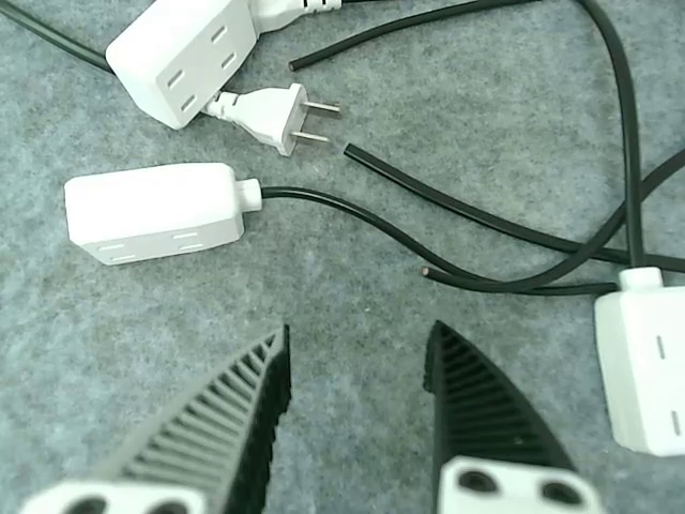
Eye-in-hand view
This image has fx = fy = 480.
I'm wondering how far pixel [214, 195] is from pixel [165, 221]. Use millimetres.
17mm
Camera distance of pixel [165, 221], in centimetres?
14.6cm
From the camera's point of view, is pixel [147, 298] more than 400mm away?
no
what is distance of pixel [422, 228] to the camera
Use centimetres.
17.8cm
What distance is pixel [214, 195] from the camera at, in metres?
0.150m
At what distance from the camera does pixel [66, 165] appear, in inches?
7.1in
